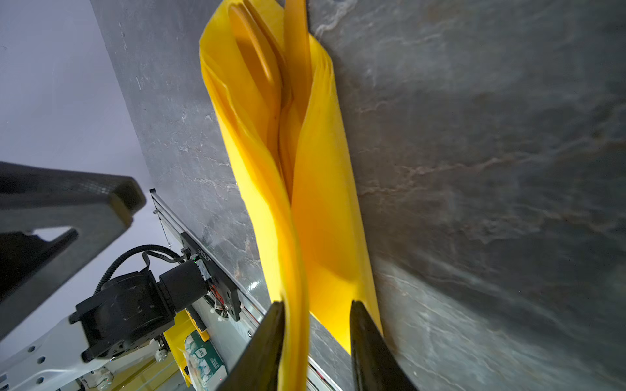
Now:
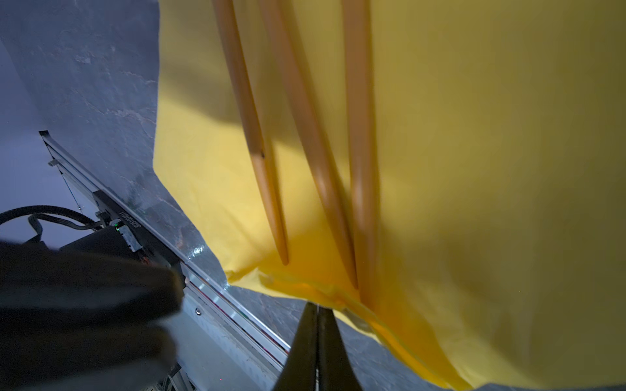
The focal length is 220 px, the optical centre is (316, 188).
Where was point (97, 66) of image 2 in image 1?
[191, 153]
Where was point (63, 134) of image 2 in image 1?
[165, 192]
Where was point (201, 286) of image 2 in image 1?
[251, 309]
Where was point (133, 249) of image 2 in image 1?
[205, 278]
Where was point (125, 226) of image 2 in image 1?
[200, 259]
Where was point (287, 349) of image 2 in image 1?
[316, 368]
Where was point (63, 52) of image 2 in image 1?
[172, 144]
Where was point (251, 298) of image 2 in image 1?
hidden
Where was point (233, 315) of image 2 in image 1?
hidden
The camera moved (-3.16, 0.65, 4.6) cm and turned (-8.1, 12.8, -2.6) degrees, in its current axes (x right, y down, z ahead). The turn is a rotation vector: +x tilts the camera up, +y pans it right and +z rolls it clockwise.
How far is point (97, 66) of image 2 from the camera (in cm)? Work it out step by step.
In image 1: (191, 153)
Lens distortion: small, but non-square pixels can throw off triangulation
Depth ≈ 16.9 cm
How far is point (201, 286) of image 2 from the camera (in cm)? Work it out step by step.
In image 1: (251, 309)
Lens distortion: small, but non-square pixels can throw off triangulation
Depth ≈ 23.8 cm
